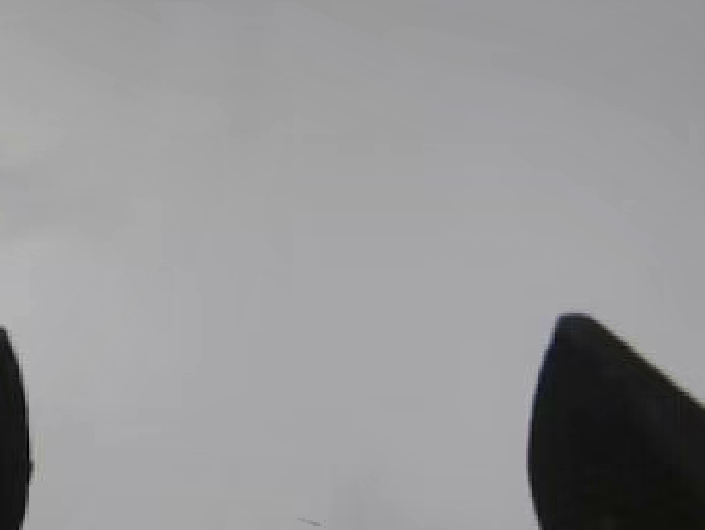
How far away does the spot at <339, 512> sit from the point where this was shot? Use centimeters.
about 34.7 cm
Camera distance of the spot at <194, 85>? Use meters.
about 0.377 m
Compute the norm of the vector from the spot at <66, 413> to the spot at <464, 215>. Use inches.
about 6.2 in
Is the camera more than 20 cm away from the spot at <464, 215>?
yep
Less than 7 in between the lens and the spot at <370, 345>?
nope
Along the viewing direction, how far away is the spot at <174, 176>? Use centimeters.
about 36.8 cm
